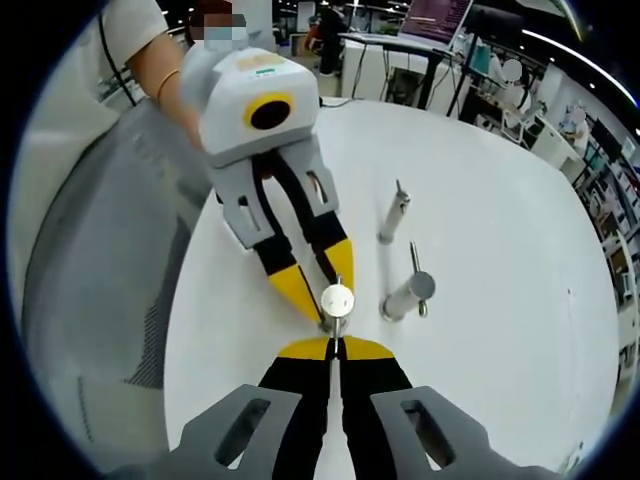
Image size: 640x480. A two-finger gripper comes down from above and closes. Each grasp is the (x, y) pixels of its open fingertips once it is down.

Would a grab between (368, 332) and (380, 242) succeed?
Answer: No

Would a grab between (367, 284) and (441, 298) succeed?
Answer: Yes

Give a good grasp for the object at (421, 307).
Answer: [[370, 270], [438, 316]]

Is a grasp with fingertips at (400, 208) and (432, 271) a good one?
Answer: No

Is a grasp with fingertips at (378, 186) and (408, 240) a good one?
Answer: Yes

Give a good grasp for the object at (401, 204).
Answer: [[362, 213], [418, 215]]

